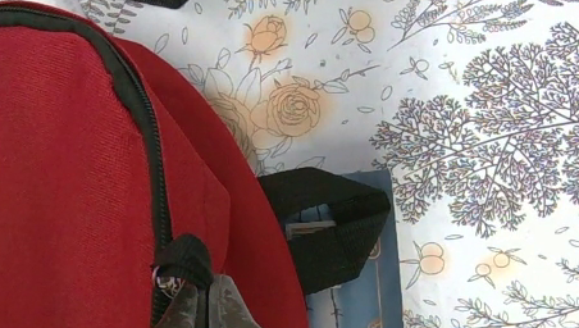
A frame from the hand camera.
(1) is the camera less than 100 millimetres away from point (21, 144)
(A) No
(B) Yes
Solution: (A) No
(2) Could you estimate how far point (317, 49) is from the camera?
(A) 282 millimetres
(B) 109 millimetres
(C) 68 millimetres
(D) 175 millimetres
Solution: (A) 282 millimetres
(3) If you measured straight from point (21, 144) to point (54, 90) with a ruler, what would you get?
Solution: 28 millimetres
